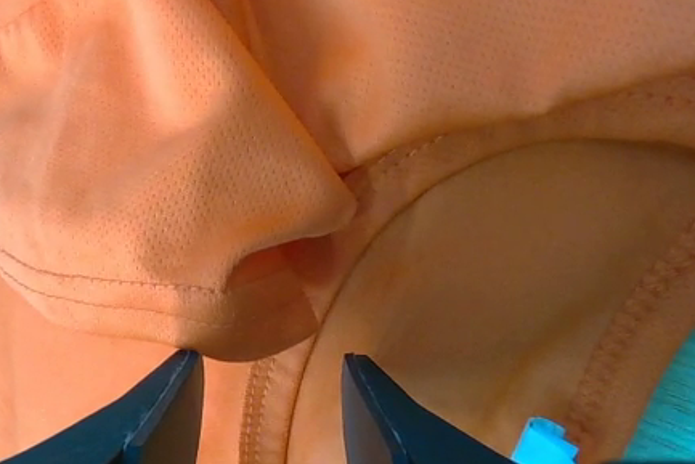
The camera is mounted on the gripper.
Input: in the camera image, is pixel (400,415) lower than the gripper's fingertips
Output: yes
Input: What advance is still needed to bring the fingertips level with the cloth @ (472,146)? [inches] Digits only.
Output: 0.9
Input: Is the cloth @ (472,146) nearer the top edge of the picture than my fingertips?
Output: yes
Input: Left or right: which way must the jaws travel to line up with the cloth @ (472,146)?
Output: right
